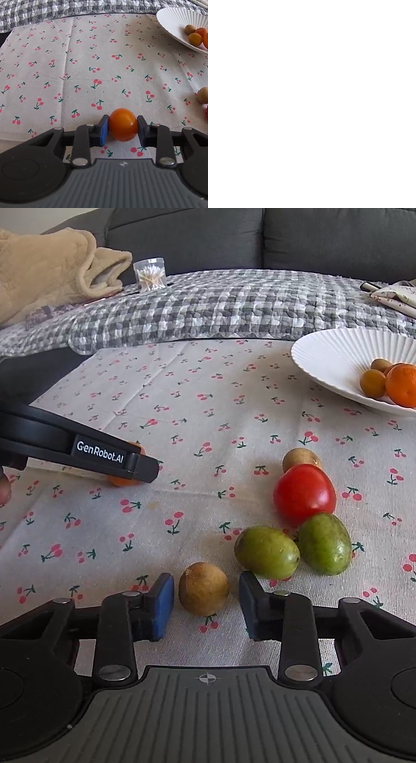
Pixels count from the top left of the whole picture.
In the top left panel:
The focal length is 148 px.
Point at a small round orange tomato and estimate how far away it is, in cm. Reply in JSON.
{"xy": [123, 125], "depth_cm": 13.0}
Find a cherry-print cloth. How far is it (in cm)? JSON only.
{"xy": [85, 69], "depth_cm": 22.5}
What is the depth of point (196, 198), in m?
0.036
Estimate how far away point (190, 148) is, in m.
0.070
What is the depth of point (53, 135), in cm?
8.6
